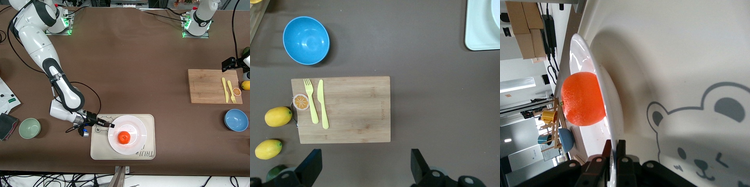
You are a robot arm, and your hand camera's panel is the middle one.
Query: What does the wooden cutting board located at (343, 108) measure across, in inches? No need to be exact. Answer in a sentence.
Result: It measures about 9in.
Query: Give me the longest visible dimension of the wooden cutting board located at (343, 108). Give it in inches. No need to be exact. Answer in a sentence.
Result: My estimate is 14in.
